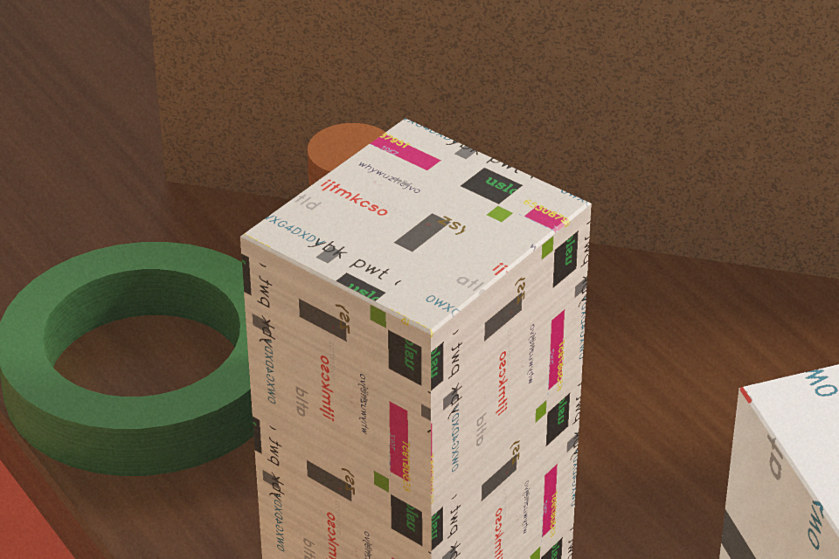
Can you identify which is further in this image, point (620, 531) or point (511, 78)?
point (511, 78)

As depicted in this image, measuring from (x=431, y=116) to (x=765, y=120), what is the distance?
0.449 feet

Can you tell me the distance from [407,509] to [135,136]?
41.3cm

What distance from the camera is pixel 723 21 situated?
2.842 feet

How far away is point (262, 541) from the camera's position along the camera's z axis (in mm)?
697

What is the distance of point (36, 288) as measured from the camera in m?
0.888

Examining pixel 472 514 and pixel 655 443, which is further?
pixel 655 443

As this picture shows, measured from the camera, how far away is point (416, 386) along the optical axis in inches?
23.81

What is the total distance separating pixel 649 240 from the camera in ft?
3.085

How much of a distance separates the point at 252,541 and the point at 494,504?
0.176 m

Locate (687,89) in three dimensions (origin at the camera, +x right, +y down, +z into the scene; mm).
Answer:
(106, -75, 889)

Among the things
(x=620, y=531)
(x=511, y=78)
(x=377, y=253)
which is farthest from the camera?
(x=511, y=78)

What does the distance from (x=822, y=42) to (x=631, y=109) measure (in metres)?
0.083

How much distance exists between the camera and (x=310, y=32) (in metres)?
0.916

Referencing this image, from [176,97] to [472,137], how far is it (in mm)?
128

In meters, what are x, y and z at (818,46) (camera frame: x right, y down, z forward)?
(0.153, -0.089, 0.863)

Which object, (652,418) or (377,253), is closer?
(377,253)

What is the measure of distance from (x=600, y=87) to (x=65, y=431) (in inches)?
9.89

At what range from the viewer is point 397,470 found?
2.069 ft

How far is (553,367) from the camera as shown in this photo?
656mm

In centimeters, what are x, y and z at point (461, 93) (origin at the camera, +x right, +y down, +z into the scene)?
(1.7, -7.6, 91.7)

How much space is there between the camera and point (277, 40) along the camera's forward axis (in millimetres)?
922

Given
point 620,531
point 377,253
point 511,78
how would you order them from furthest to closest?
1. point 511,78
2. point 620,531
3. point 377,253
